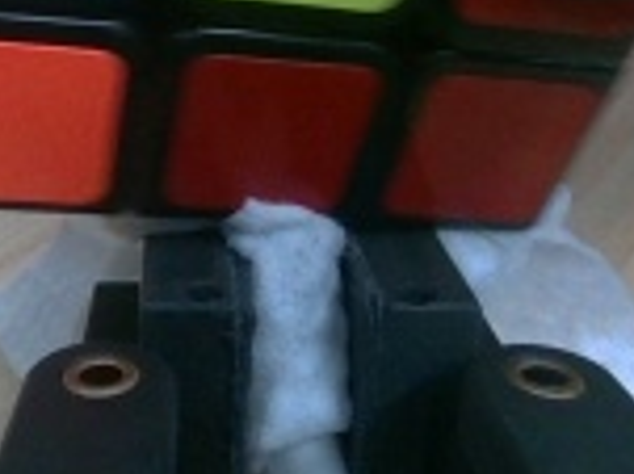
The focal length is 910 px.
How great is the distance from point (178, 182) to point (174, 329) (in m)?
0.01

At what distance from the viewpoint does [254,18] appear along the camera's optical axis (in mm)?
65

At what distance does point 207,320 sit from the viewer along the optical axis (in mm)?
75

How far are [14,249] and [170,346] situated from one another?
0.08 meters

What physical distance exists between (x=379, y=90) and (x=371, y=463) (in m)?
0.03

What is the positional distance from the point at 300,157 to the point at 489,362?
0.88 inches

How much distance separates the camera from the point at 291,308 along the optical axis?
0.08 meters

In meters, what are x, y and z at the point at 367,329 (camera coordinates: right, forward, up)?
(0.004, 0.077, -0.008)

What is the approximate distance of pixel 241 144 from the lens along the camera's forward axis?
7.4 centimetres

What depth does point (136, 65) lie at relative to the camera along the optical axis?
6.5 cm

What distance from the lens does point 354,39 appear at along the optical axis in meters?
0.07

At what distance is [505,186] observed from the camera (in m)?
0.08

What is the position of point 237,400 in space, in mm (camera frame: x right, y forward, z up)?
(-7, 78, -14)

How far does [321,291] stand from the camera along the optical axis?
0.08 meters

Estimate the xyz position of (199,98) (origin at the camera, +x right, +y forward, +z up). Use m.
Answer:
(-0.009, 0.069, 0.011)

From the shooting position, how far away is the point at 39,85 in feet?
0.21

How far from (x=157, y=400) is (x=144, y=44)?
0.087 ft
